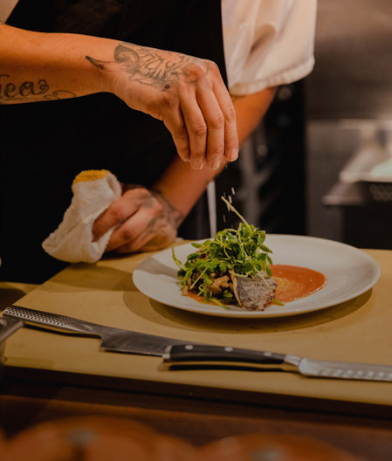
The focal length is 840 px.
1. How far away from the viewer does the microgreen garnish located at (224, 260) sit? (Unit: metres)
About 0.951 m from the camera.
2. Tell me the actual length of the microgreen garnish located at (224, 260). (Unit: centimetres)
Roughly 11.1 cm.
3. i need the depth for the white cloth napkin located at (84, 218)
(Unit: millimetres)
The white cloth napkin located at (84, 218) sits about 1037 mm away.
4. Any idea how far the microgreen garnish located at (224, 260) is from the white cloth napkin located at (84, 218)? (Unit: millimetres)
It's about 197 mm.
